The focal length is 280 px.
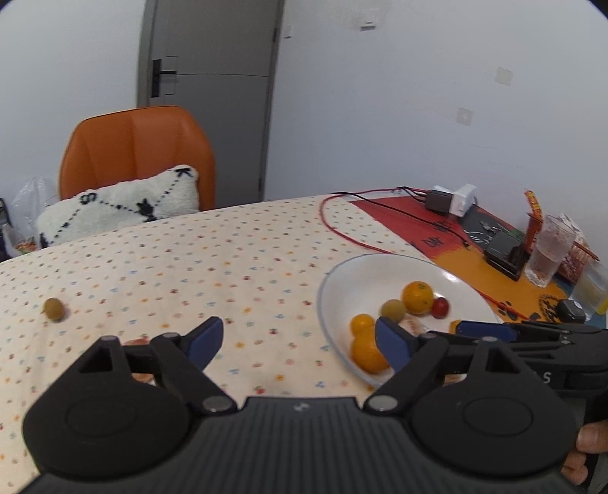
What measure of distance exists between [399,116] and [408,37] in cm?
33.7

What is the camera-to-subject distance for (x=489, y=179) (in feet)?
2.329

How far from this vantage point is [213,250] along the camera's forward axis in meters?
0.371

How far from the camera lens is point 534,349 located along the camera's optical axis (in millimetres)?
113

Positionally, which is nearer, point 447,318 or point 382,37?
point 447,318

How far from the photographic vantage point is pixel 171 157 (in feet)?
2.486

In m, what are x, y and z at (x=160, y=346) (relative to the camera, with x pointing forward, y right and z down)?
(0.086, -0.049, 0.032)

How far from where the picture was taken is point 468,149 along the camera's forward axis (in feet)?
2.451

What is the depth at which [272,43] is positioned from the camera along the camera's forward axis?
4.833 ft

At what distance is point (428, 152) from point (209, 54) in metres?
1.386

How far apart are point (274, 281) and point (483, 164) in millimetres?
774

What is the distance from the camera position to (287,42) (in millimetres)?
1407

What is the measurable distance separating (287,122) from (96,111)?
1.185m

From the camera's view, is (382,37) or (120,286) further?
(382,37)

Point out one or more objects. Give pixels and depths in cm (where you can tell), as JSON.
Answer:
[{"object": "lone green fruit", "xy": [54, 309]}, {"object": "glass", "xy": [547, 251]}, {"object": "plate", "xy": [334, 281], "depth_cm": 29.2}, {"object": "orange chair", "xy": [137, 152], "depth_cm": 70.9}, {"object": "dotted cloth", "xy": [228, 258], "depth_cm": 36.1}]

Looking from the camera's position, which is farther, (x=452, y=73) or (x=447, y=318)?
(x=452, y=73)

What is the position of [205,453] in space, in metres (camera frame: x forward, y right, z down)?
(0.042, -0.018, 0.038)

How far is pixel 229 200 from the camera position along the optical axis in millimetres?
1967
